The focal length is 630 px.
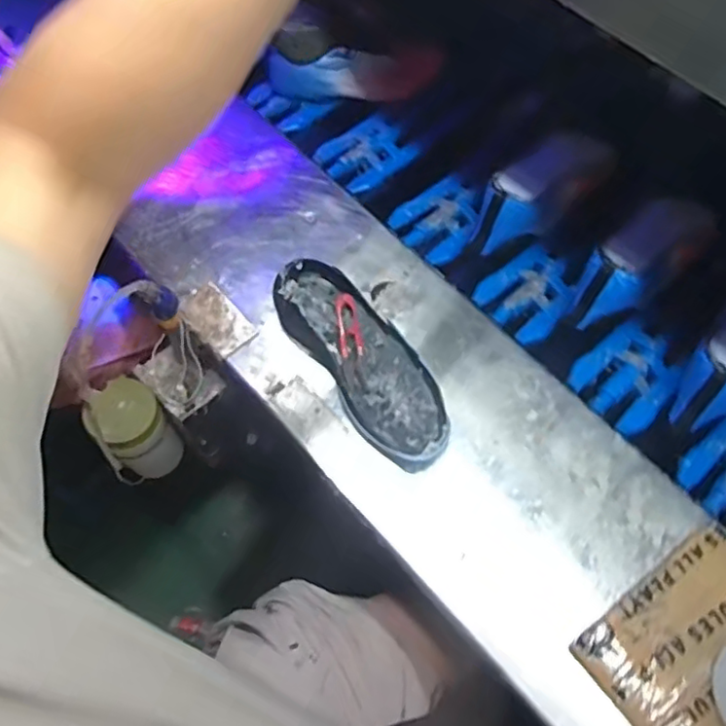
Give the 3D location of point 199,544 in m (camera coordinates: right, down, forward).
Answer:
(-0.348, 0.385, 1.331)

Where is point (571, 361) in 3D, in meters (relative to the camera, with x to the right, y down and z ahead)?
(0.229, -0.002, 0.688)

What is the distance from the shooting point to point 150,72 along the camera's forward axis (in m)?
0.310

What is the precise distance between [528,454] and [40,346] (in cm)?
45.2

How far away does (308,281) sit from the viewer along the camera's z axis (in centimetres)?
66.1

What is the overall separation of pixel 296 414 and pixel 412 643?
0.296 metres

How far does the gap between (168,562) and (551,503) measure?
98.8cm

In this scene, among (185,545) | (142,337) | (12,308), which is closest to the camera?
(12,308)

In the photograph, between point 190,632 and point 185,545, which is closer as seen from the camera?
point 190,632

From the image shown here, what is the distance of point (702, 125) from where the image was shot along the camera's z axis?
2.815 ft

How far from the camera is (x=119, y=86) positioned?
0.302 m

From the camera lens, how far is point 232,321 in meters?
0.666

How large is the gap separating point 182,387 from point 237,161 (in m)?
0.291

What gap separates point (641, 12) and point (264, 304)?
633 millimetres

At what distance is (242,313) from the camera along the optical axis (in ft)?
2.214

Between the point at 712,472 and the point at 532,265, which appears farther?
the point at 532,265

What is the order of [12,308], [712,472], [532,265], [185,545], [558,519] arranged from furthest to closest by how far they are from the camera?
[185,545], [532,265], [712,472], [558,519], [12,308]

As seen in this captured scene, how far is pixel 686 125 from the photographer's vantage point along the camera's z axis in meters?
0.866

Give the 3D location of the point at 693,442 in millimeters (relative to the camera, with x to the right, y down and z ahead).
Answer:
(339, 81, 644)

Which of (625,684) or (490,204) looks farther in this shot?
(490,204)

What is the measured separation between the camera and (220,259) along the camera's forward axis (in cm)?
70.7

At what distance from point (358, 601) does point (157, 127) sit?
22.44 inches

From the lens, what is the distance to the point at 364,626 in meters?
0.689
